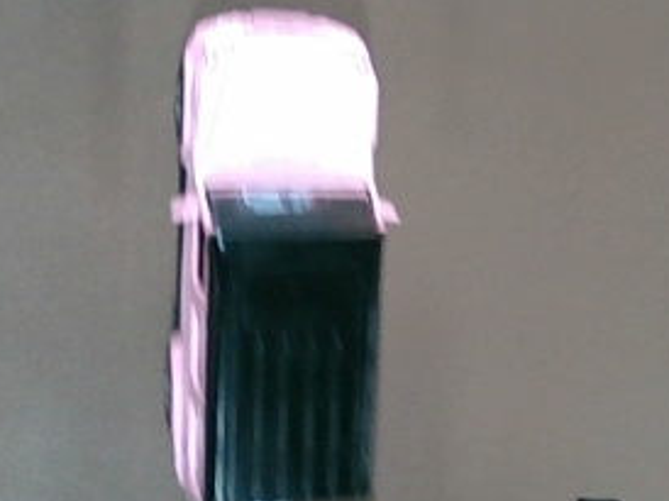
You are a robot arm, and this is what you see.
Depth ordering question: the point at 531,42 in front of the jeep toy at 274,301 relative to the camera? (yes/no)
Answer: No.
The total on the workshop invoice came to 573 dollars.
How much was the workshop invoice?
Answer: The workshop invoice was 573 dollars.
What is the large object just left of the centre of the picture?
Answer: It is a pink toy car with a dark roof, seen from above.
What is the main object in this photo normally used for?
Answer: It is normally used for playing, by rolling it along on its wheels.
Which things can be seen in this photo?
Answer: A pink toy vehicle with a dark ribbed roof on a plain greyish surface, plus a sliver of something dark at the bottom right edge.
